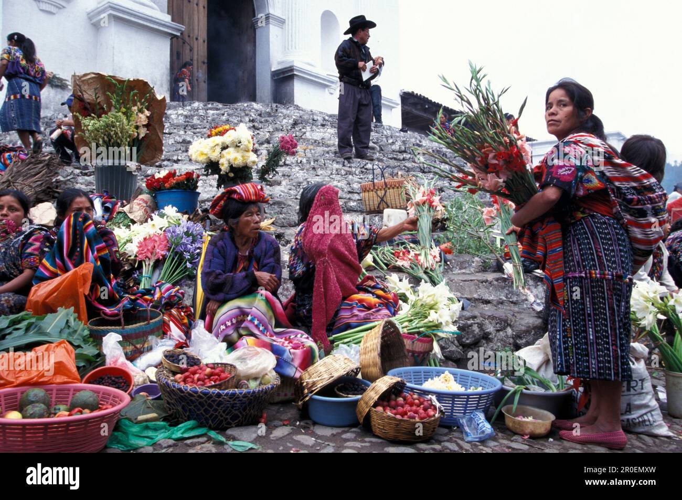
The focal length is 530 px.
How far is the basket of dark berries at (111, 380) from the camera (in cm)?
290.0
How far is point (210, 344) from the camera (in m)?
3.293
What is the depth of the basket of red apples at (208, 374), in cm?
279.1
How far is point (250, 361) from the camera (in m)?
2.918
